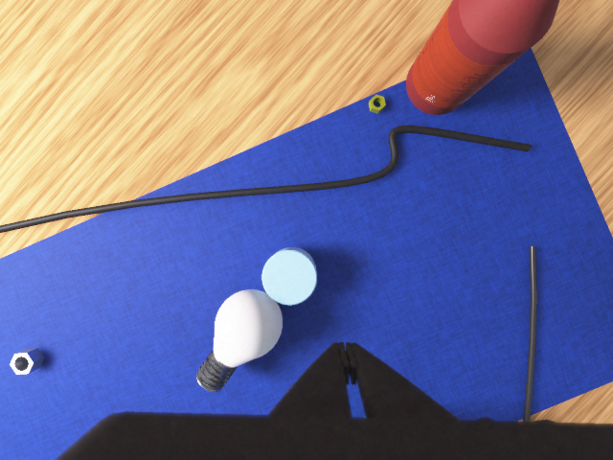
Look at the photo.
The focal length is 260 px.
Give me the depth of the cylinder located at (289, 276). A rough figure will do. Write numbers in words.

twenty-one centimetres

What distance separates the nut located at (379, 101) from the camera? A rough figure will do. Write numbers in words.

twenty-four centimetres

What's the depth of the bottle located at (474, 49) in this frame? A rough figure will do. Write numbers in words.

sixteen centimetres

